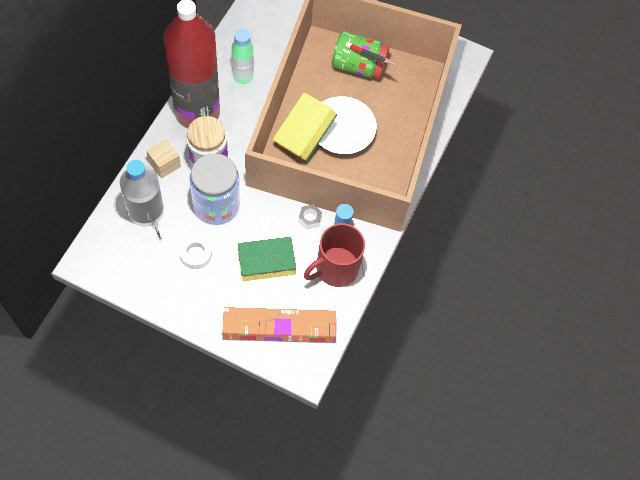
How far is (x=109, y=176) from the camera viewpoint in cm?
220.2

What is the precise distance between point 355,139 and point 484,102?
910mm

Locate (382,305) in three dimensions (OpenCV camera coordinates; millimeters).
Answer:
(156, 163, 2285)

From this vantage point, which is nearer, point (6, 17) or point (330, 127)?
point (6, 17)

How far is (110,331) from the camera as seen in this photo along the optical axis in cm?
221.2

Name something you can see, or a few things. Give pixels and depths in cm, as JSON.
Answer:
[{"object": "box", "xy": [279, 324], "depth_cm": 156.5}]

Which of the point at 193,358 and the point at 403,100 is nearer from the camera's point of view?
the point at 403,100

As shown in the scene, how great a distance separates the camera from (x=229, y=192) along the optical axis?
1.582 m

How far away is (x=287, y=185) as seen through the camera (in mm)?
1657

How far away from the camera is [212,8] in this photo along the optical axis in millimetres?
2628

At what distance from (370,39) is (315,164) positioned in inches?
10.73

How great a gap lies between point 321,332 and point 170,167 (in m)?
0.423

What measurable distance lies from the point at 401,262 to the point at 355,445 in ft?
1.587

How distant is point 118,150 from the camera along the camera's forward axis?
2.183 metres

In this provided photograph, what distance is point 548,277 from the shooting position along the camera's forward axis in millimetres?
2346

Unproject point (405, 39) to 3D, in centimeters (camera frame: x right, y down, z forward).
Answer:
(17.0, -39.8, 181.7)

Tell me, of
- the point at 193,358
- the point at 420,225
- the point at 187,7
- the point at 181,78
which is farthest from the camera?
the point at 420,225

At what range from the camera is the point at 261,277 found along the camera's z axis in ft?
5.325
